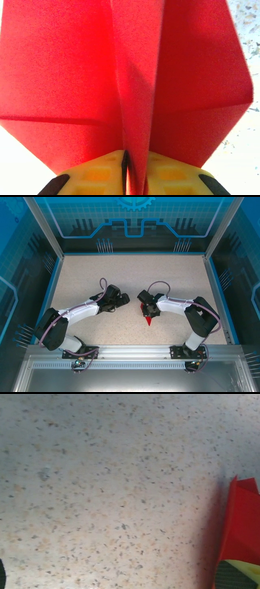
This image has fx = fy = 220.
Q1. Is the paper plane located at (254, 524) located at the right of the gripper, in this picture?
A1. Yes.

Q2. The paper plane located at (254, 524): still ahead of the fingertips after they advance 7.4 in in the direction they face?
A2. No.

